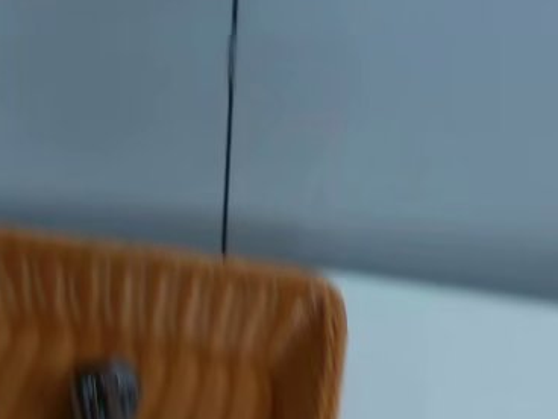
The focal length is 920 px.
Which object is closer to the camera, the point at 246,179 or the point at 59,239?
the point at 59,239

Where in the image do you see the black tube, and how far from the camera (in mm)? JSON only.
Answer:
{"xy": [106, 415], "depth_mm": 535}

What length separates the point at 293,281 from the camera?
620 mm

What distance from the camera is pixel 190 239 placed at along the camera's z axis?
0.761 metres

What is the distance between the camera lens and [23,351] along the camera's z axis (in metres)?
0.655

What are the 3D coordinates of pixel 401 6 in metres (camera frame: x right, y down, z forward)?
(0.074, -0.122, 0.561)

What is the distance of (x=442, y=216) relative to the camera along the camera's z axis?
70.8cm

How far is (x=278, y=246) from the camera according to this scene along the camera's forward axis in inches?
29.82

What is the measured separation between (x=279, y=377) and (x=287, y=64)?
0.215 meters

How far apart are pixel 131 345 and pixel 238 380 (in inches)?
3.23

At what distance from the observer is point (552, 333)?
0.716 m

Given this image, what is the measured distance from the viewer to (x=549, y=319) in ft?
2.376

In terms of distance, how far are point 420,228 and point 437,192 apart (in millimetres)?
45

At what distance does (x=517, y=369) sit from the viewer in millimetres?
692

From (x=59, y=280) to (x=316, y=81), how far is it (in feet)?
0.733

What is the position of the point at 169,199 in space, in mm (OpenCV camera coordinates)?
(-87, -8, 726)

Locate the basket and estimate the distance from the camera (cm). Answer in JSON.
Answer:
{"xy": [222, 403], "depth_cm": 63.8}

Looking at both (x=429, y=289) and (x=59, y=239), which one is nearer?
(x=59, y=239)
